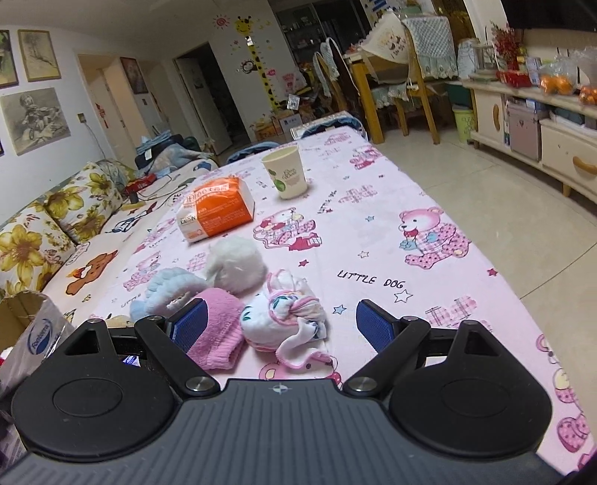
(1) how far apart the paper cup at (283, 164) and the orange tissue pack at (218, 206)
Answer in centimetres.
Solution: About 11.8 centimetres
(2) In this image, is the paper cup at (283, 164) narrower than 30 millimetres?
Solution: No
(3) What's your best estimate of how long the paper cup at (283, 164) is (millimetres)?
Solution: About 85 millimetres
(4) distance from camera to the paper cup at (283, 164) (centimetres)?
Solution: About 42.1 centimetres
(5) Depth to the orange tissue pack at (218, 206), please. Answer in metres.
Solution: About 0.412 metres
